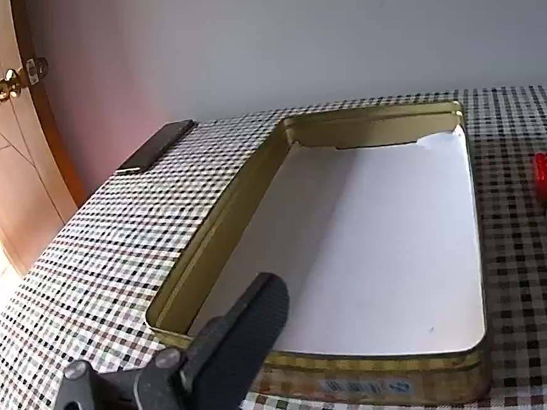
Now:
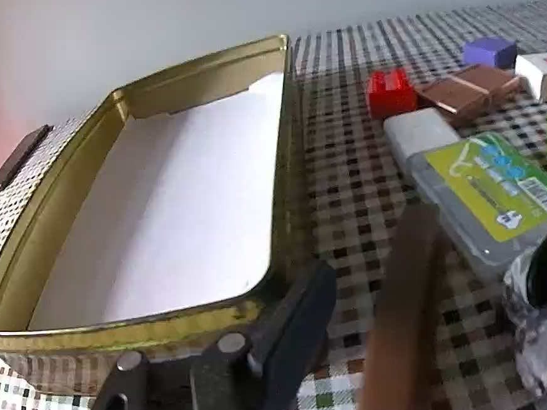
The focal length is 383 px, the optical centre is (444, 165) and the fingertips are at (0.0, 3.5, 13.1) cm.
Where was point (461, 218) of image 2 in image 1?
out of view
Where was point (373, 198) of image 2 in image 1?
[533, 272]
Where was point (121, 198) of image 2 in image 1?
[295, 223]
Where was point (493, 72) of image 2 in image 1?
out of view
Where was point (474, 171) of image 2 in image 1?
out of view
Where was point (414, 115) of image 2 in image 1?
out of view
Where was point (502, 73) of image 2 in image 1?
out of view
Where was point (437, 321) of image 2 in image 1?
out of view
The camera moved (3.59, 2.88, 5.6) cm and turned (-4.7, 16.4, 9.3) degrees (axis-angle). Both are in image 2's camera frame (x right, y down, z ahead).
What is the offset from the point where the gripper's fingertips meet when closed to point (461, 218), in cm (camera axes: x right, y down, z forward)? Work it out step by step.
In image 1: out of view, so can't triangulate
Depth by eye ≈ 15.7 cm
Right of the camera = (x − centre x) × depth ÷ focal length = (461 − 444) × 15.7 ÷ 383 = 0.7 cm
Down from the camera = (y − centre y) × depth ÷ focal length = (218 − 165) × 15.7 ÷ 383 = 2.2 cm
Offset = (right, down, depth) − fingertips = (0.7, 2.2, 15.7) − (0.0, 3.5, 13.1) = (0.7, -1.3, 2.6) cm
Would the fingertips close on that exact spot? no
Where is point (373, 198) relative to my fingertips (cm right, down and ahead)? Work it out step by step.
In image 1: (533, 272)
Lens distortion: too large to triangulate
Depth by eye ≈ 20.4 cm
Right of the camera = (x − centre x) × depth ÷ focal length = (373 − 444) × 20.4 ÷ 383 = -3.8 cm
Down from the camera = (y − centre y) × depth ÷ focal length = (198 − 165) × 20.4 ÷ 383 = 1.8 cm
Offset = (right, down, depth) − fingertips = (-3.8, 1.8, 20.4) − (0.0, 3.5, 13.1) = (-3.8, -1.7, 7.3) cm
Would the fingertips close on that exact spot? no
